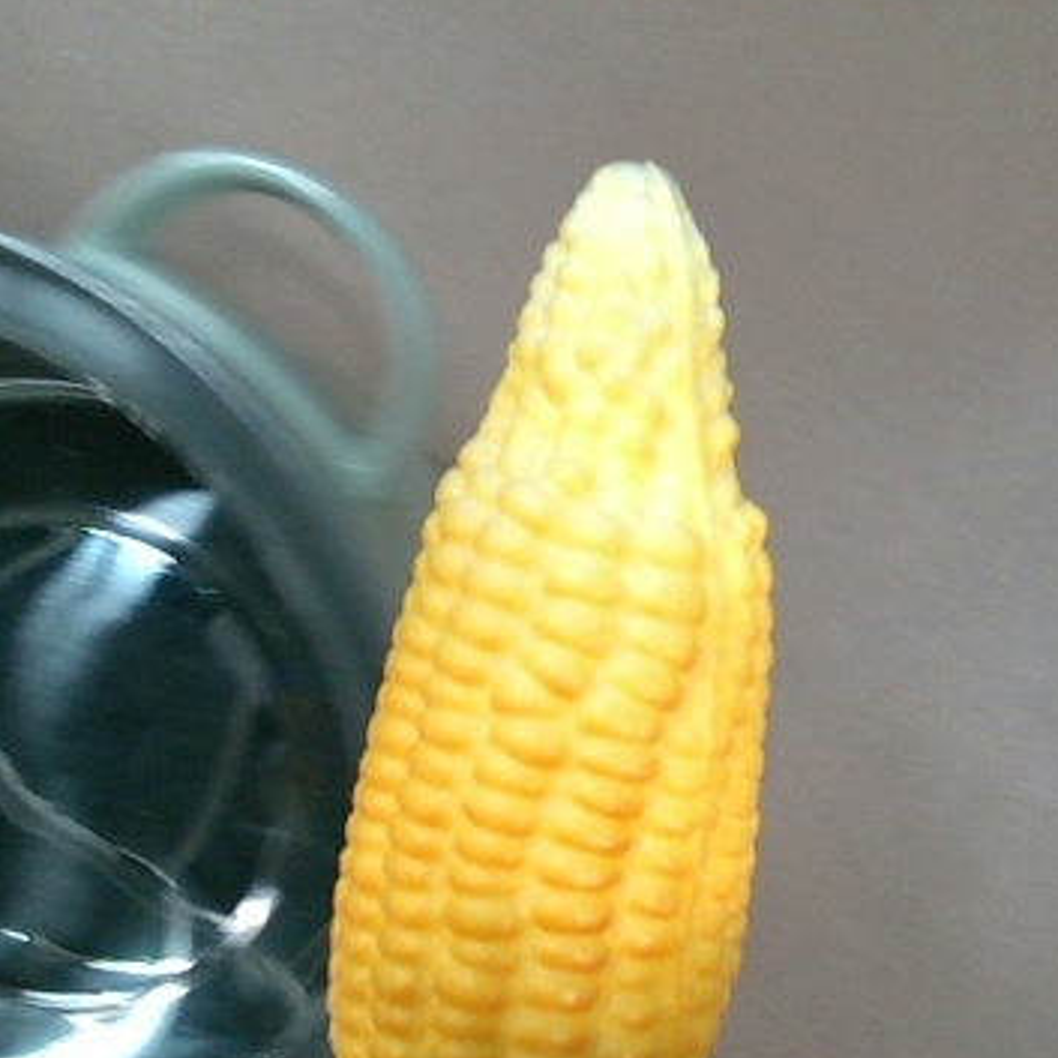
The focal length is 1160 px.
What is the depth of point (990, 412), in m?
0.316
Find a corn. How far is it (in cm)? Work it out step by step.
Location: (552, 822)
Endpoints: (370, 743), (757, 790)
Size in the image = √((757 - 370)² + (790 - 743)²) = 390 px
Physical size ≈ 3.9 cm
Depth = focal length × physical size / size in the image = 1160 × 3.9 / 390 = 11.6 cm
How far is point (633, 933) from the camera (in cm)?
11.1
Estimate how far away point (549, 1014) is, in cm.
11.0
